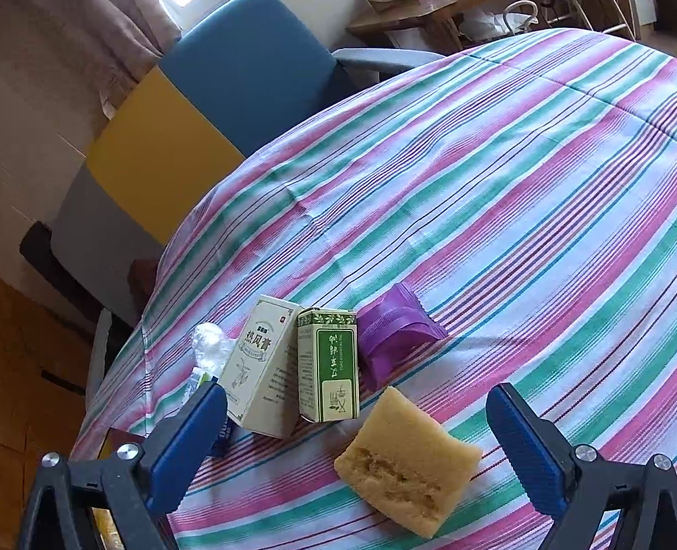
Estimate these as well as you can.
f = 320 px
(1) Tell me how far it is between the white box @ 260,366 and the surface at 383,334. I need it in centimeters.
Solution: roughly 8.9 cm
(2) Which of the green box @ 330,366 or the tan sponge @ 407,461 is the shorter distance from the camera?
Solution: the tan sponge
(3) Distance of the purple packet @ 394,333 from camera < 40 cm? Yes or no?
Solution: yes
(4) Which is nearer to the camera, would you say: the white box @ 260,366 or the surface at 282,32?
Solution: the white box @ 260,366
